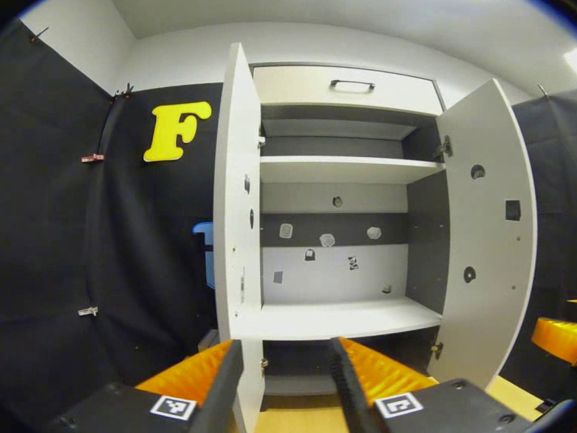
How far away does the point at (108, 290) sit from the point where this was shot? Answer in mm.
From where the picture was taken, the point at (108, 290) is about 737 millimeters away.
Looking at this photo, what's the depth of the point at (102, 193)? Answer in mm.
The depth at the point at (102, 193) is 760 millimeters.
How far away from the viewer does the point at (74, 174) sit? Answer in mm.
From the viewpoint of this photo, the point at (74, 174) is 641 millimeters away.
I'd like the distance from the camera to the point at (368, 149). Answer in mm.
The z-distance from the camera to the point at (368, 149) is 729 millimeters.
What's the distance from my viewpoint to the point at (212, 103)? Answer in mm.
The point at (212, 103) has a depth from the camera of 895 millimeters.
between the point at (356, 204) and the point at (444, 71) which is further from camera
Of the pair the point at (356, 204) and the point at (444, 71), the one farther out is the point at (444, 71).
